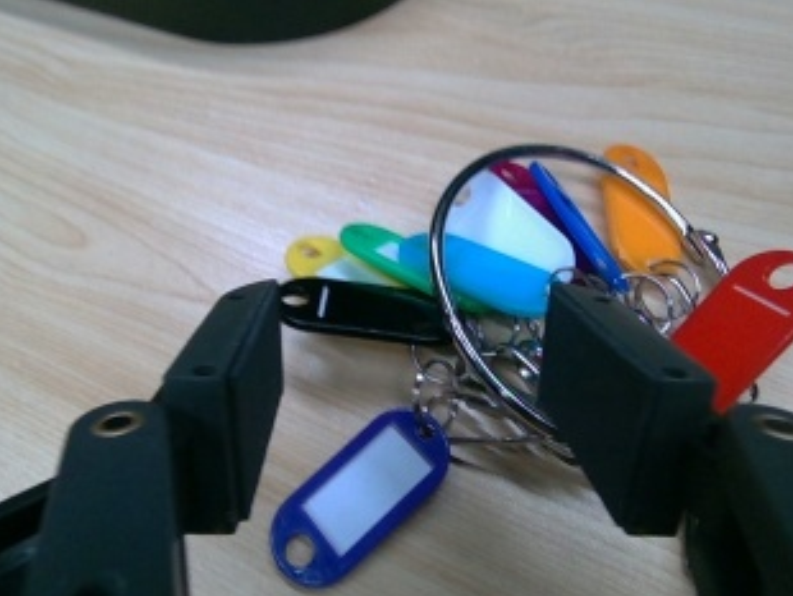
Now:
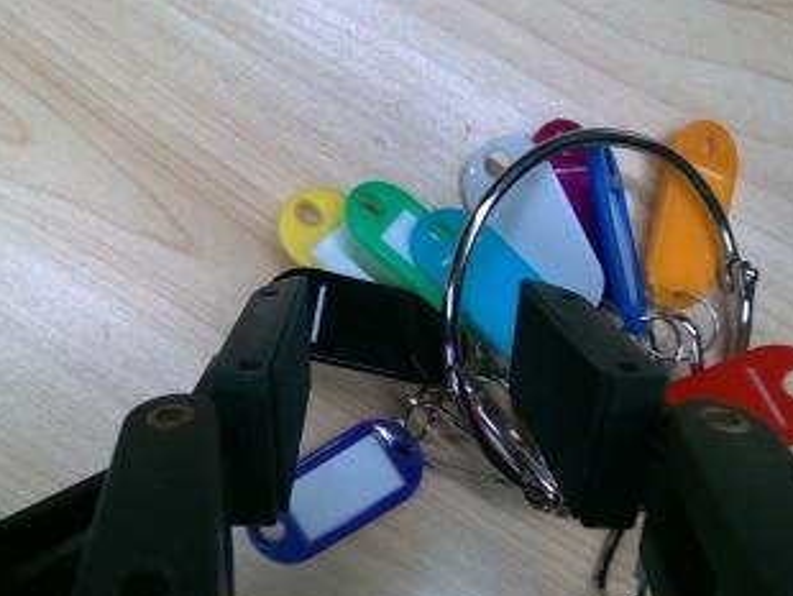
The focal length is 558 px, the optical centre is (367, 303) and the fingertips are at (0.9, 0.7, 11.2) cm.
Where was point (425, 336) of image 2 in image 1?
[424, 313]
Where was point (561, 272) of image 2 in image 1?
[537, 255]
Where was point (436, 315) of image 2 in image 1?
[432, 301]
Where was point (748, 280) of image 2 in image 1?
[709, 242]
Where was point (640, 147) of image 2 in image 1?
[570, 158]
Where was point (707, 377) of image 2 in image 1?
[702, 313]
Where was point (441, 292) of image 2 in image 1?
[431, 279]
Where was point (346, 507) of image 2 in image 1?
[374, 513]
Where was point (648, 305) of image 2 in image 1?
[626, 271]
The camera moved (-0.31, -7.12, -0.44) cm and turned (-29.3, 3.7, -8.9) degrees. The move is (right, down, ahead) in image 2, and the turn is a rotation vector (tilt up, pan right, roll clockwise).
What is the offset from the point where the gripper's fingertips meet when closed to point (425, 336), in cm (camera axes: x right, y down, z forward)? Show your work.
Match in image 1: (424, 313)
Lens distortion: small
With the camera's turn undone = (424, 313) rotated by (29.3, -3.7, 8.9) degrees = (414, 12)
Disparity in y = 12 - 336 = -324 px
Pixels from centre = 12 - 303 = -291 px
Depth = (focal length · move down - pixels from centre · move ahead) / disparity = (558 · (-7.12) - (-291) · (-0.44)) / (-324) = (-3972.96 - 128.04) / (-324) = -4101 / (-324) = 12.7 cm
Right of the camera = (x - centre x) · depth / focal length = (425 - 367) · 12.7 / 558 = 1.3 cm
Down from the camera = (y - centre y) · depth / focal length = (336 - 303) · 12.7 / 558 = 0.8 cm
From the fingertips = (right, down, depth) - fingertips = (1.3, 0.8, 12.7) - (0.9, 0.7, 11.2) = (0.4, 0.1, 1.5) cm
Between the fingers? maybe
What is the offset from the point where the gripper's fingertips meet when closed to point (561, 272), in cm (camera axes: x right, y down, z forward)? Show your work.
Match in image 1: (537, 255)
Lens distortion: small
With the camera's turn undone = (537, 255) rotated by (29.3, -3.7, 8.9) degrees = (556, -38)
Disparity in y = -38 - 272 = -310 px
Pixels from centre = -38 - 303 = -341 px
Depth = (focal length · move down - pixels from centre · move ahead) / disparity = (558 · (-7.12) - (-341) · (-0.44)) / (-310) = (-3972.96 - 150.04) / (-310) = -4123 / (-310) = 13.3 cm
Right of the camera = (x - centre x) · depth / focal length = (561 - 367) · 13.3 / 558 = 4.6 cm
Down from the camera = (y - centre y) · depth / focal length = (272 - 303) · 13.3 / 558 = -0.7 cm
From the fingertips = (right, down, depth) - fingertips = (4.6, -0.7, 13.3) - (0.9, 0.7, 11.2) = (3.7, -1.4, 2.1) cm
Between the fingers? no
